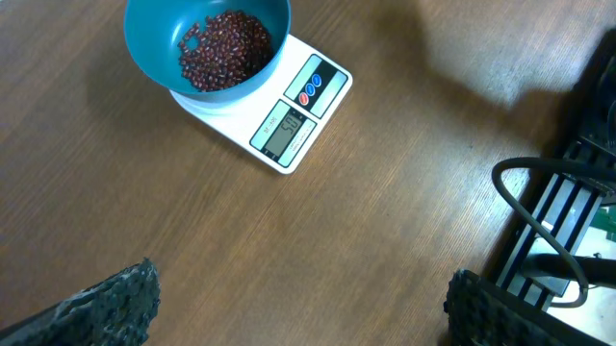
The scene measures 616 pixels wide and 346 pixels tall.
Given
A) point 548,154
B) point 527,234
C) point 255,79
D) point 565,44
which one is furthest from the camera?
point 565,44

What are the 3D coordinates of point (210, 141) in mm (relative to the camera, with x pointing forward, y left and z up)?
(396, 124, 41)

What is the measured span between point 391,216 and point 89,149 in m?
0.388

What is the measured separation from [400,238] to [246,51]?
288mm

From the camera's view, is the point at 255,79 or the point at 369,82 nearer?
the point at 255,79

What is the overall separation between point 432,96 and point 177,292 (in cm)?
39.7

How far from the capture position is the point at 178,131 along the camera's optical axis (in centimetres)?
39.9

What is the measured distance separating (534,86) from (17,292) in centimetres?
69.0

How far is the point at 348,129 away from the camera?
0.397 metres

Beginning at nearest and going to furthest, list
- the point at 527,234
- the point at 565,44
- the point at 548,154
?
the point at 527,234 < the point at 548,154 < the point at 565,44

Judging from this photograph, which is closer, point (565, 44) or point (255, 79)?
point (255, 79)

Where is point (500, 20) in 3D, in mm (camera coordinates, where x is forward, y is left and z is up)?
(425, -263, 211)

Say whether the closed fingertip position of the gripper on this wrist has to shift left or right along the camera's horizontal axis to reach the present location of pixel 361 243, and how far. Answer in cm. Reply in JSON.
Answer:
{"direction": "right", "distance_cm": 6.4}

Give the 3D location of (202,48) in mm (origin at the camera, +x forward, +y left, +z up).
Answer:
(372, 127, 150)

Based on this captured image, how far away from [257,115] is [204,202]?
124mm

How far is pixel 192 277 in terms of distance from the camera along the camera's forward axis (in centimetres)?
36.5

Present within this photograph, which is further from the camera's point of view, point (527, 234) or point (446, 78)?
point (446, 78)

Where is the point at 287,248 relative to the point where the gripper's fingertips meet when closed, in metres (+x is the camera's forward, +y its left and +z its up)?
(0.276, 0.024, -0.055)

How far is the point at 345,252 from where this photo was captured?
370 millimetres

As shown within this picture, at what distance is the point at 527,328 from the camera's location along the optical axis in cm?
6.6

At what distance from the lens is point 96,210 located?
15.01 inches

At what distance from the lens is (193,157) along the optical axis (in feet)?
1.287

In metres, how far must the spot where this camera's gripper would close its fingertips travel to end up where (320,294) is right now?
0.287

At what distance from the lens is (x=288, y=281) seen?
1.194ft

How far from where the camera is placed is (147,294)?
0.089 meters

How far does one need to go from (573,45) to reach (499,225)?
0.272 m

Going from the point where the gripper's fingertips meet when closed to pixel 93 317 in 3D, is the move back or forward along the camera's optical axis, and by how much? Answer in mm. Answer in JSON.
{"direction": "back", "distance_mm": 28}
